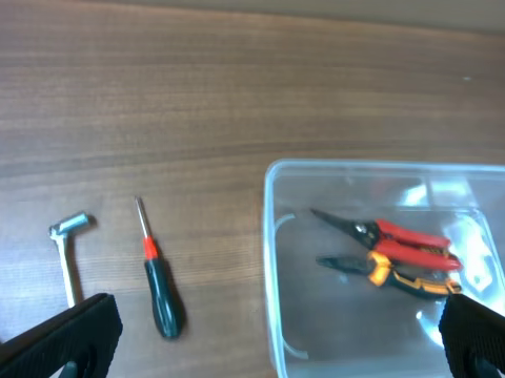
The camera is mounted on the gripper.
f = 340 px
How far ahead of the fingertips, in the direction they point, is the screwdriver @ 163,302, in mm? approximately 162 mm
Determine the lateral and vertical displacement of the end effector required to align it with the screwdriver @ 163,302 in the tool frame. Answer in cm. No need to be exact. 11 cm to the left and 16 cm down
